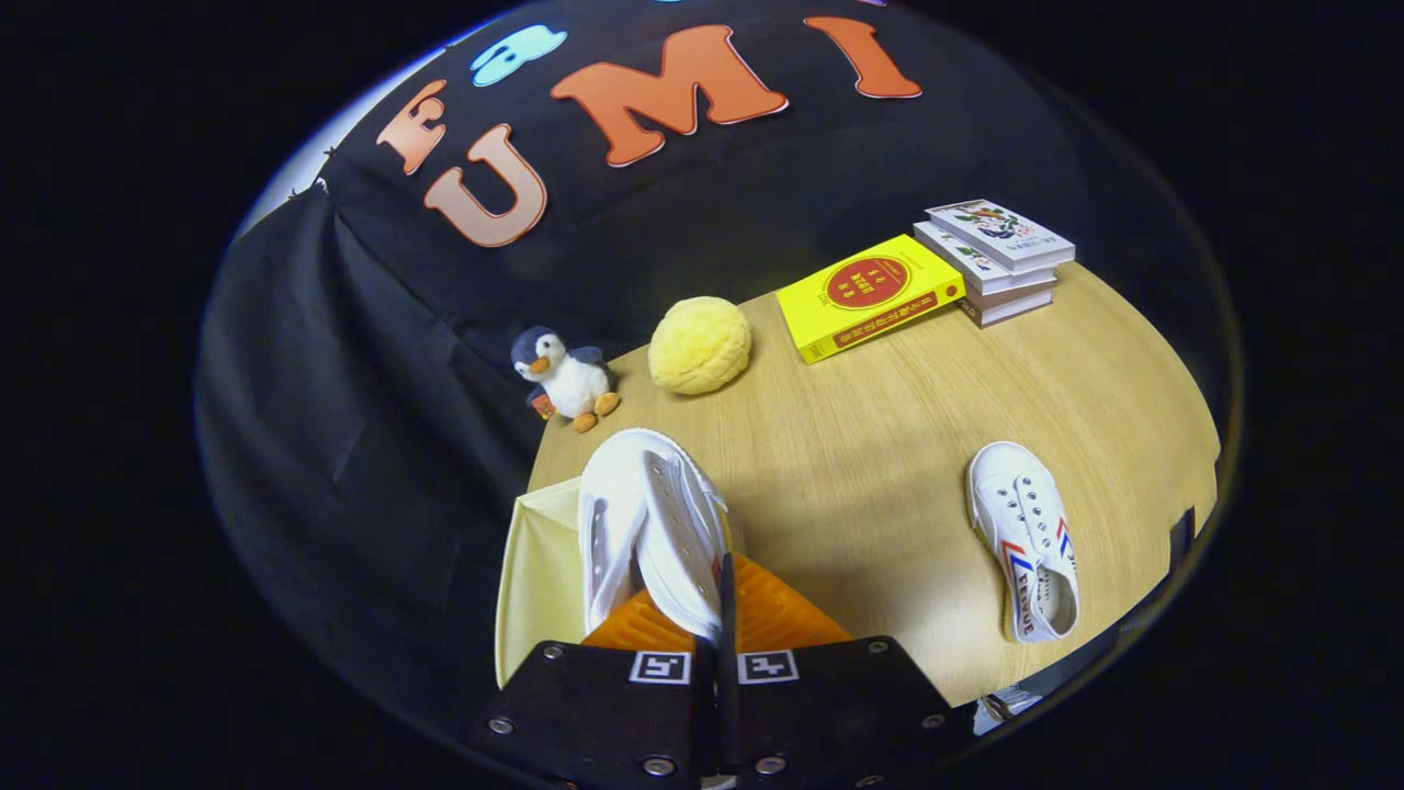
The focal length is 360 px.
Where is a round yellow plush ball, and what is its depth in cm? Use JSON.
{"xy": [699, 349], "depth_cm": 48.1}
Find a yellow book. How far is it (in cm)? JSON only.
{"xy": [890, 283], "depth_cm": 43.8}
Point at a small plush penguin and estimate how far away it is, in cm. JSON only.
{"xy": [567, 371], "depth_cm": 59.3}
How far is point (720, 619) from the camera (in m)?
0.092
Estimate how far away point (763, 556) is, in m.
0.347
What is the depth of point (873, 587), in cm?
27.3
